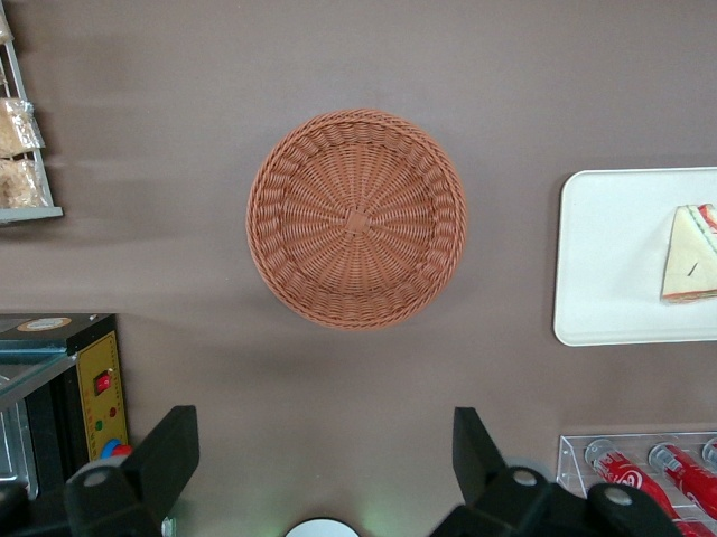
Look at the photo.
The camera sees the surface at (124, 437) at a depth of 67.2 cm.
In the real scene, the surface at (280, 498) and the surface at (124, 437) are separated by 26.6 cm, point to point.
Of the surface at (280, 498) and the surface at (562, 33), the one farther from the camera is the surface at (280, 498).
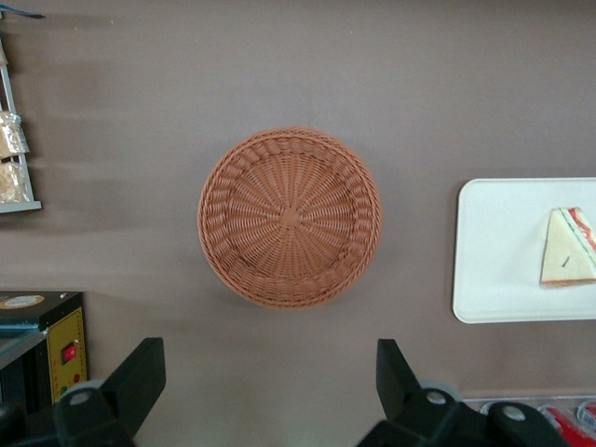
The camera sees the surface at (69, 269) at a depth of 62.8 cm.
In the real scene, the surface at (308, 257) and the surface at (212, 409) are separated by 34.5 cm, point to point.
